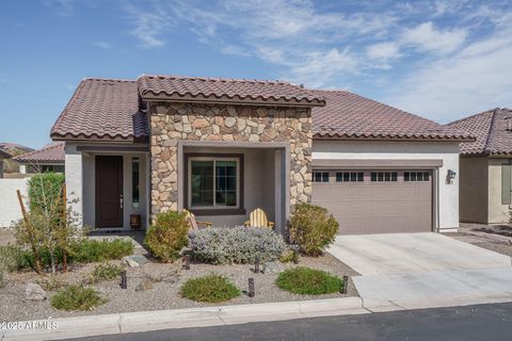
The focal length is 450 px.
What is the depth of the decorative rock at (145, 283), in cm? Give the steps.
Edge pixels: (136, 285), (153, 285)
Actual span ~ 29.7 cm
Span in pixels = 153 - 136 = 17 px
Depth = focal length * actual span / span in pixels = 450 * 29.7 / 17 = 786.2 cm
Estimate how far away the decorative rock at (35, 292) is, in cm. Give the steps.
Edge pixels: (24, 293), (46, 293)
Actual span ~ 36.1 cm
Span in pixels = 46 - 24 = 22 px
Depth = focal length * actual span / span in pixels = 450 * 36.1 / 22 = 738.4 cm
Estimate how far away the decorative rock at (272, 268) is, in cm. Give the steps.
Edge pixels: (262, 268), (280, 268)
Actual span ~ 37.4 cm
Span in pixels = 280 - 262 = 18 px
Depth = focal length * actual span / span in pixels = 450 * 37.4 / 18 = 935.0 cm
